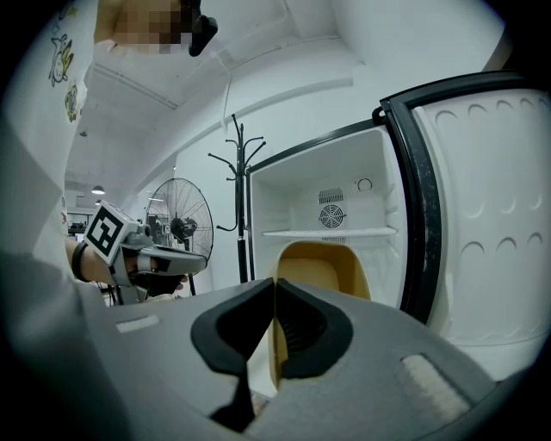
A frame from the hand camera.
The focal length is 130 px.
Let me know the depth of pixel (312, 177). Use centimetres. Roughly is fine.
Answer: Close to 42 centimeters.
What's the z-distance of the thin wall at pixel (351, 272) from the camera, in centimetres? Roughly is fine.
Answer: Depth: 14 centimeters.
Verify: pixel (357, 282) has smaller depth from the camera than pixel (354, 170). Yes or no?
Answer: yes
